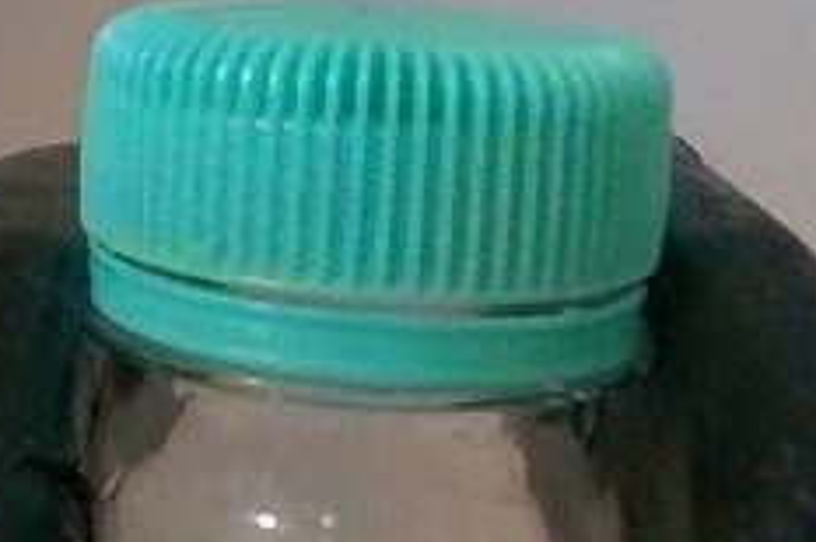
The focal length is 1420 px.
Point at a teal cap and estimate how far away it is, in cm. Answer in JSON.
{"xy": [379, 197], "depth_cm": 6.5}
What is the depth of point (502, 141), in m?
0.066
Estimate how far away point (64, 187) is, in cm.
7.8
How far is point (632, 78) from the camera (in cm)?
7.0
